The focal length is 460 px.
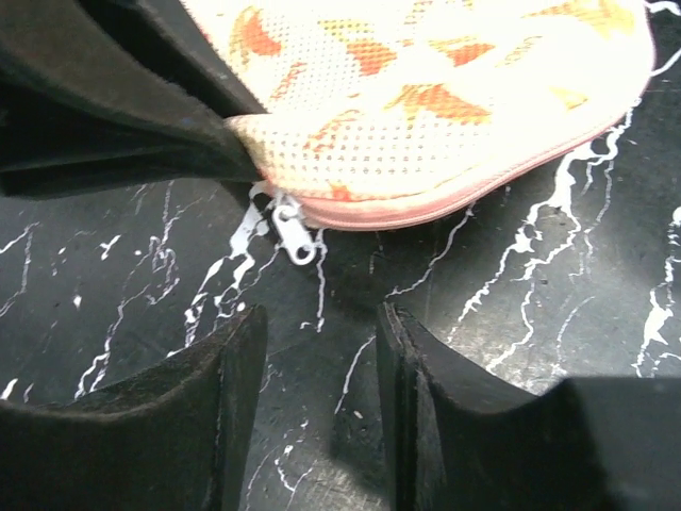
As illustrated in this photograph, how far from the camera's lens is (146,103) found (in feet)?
0.34

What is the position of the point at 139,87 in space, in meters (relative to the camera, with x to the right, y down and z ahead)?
(-0.045, -0.037, 0.103)

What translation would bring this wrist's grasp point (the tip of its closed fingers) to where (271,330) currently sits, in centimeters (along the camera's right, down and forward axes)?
(-2.7, 1.9, 8.0)

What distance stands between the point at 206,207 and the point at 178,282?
4.5 cm

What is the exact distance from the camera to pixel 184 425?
2.92 inches

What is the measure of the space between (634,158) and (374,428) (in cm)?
17.8

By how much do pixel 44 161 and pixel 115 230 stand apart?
158mm

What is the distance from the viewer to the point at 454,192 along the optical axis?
121 mm

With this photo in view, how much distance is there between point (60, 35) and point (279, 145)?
0.06m

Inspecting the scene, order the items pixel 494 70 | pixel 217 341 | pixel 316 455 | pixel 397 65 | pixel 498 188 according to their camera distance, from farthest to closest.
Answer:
pixel 498 188 → pixel 316 455 → pixel 397 65 → pixel 494 70 → pixel 217 341

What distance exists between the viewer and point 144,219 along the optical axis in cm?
26.3

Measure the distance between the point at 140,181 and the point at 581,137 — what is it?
13.3cm

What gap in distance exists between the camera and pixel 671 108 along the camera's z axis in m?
0.22

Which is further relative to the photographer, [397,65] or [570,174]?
[570,174]

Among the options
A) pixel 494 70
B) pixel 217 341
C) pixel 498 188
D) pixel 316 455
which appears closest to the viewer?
pixel 217 341

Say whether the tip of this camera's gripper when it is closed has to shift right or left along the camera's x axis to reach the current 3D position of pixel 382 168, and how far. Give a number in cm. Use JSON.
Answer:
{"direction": "right", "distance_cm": 1.8}

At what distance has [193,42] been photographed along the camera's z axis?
0.394ft

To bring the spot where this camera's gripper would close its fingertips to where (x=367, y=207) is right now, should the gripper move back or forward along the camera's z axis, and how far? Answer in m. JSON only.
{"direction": "back", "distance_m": 0.026}

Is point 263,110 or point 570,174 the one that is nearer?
point 263,110

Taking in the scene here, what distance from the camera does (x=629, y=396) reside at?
0.109 feet

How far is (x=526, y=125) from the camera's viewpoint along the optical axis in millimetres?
120

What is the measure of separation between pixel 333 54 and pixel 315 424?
0.536 ft

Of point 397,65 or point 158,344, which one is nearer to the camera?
point 397,65

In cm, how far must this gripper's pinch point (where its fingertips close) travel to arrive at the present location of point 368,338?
7.5

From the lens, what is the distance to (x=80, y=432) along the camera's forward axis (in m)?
0.04

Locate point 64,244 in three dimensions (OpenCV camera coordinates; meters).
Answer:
(-0.161, -0.007, 0.269)

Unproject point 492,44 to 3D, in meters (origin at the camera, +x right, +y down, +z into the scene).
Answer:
(0.051, -0.071, 0.154)
